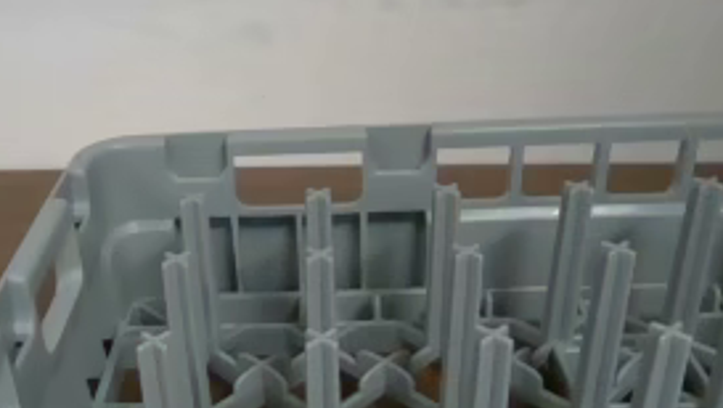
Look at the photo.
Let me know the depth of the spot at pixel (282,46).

60.1 centimeters.

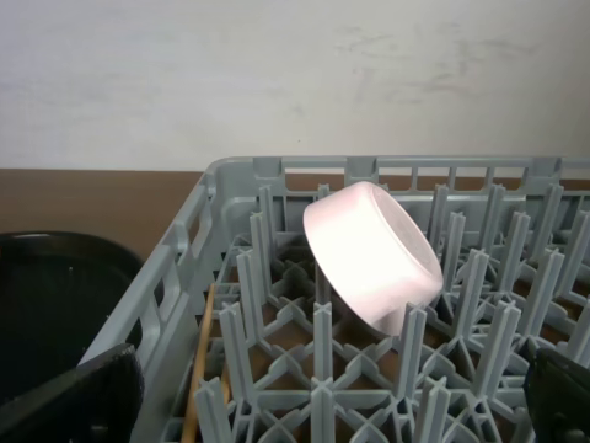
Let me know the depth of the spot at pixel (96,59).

58.9 centimeters.

